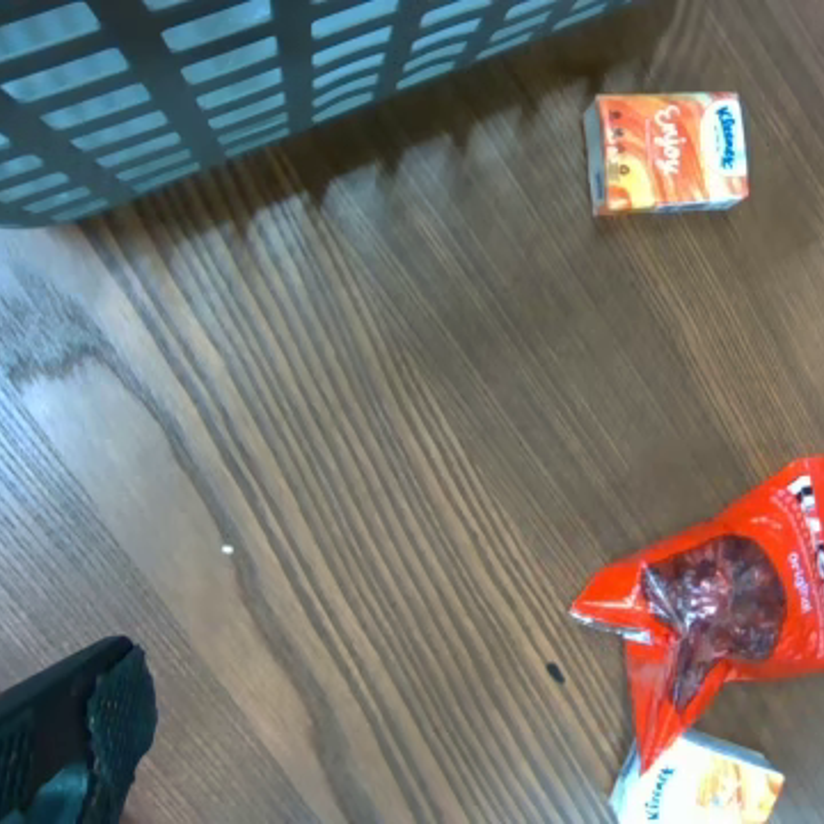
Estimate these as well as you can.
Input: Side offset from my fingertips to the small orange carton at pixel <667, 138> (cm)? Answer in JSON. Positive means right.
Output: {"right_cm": 6.9}
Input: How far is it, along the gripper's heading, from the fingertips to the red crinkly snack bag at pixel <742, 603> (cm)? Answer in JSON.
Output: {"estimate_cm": 19.9}
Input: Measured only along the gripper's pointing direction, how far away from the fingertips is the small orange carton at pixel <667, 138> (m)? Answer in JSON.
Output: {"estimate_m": 0.301}
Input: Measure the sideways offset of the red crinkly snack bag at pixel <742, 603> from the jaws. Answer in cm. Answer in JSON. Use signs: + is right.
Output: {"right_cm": 10.3}
